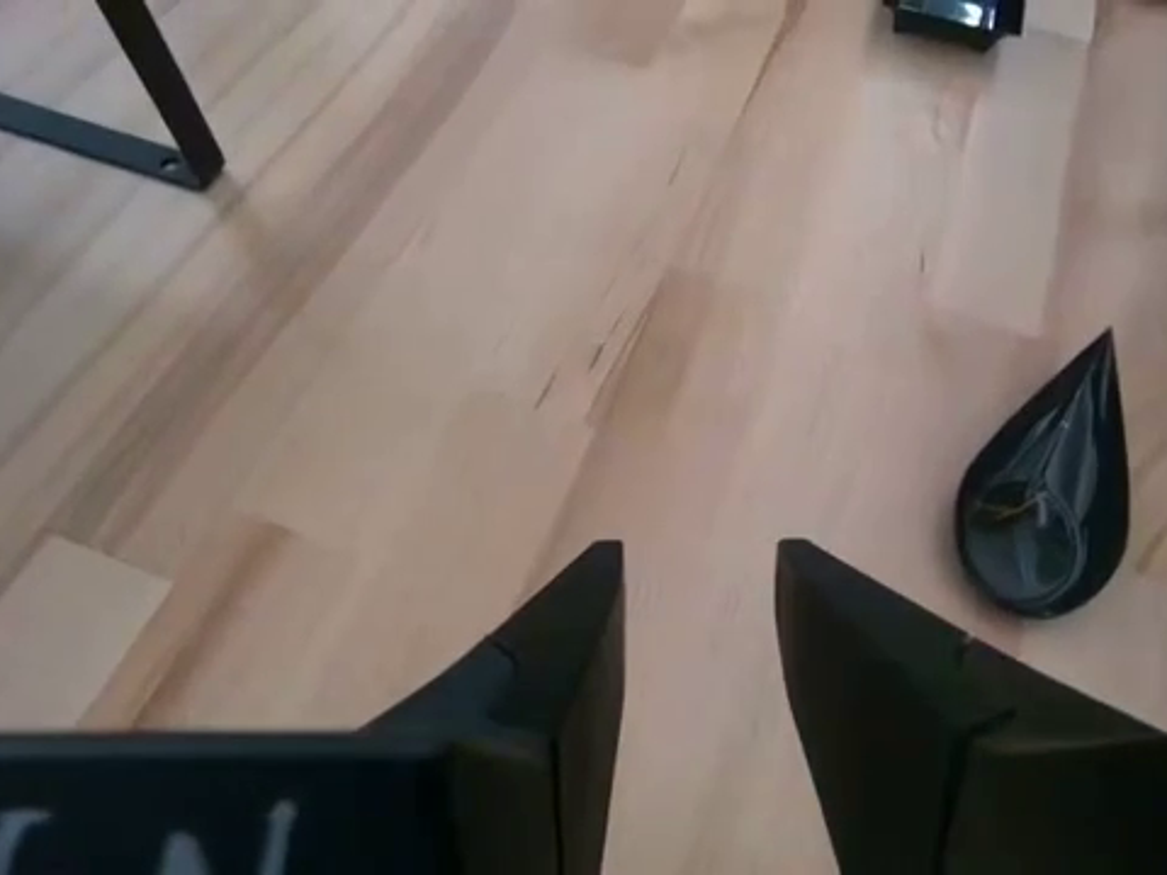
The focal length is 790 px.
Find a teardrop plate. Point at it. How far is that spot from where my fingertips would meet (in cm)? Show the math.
Where the fingertips would meet: pixel (706, 582), depth ≈ 11.0 cm
Teardrop plate: pixel (1046, 487), depth ≈ 23.3 cm
Forward = object depth − fingertip depth = 23.3 − 11.0 = 12.3 cm
Right of the fingertips ≈ 11.3 cm
Down from the fingertips ≈ -0.6 cm
Total distance = √(forward² + right² + down²) = √(12.3² + 11.3² + (-0.6)²) = 16.7 cm
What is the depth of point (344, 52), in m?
0.34
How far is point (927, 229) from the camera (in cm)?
30.1
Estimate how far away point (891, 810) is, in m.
0.07
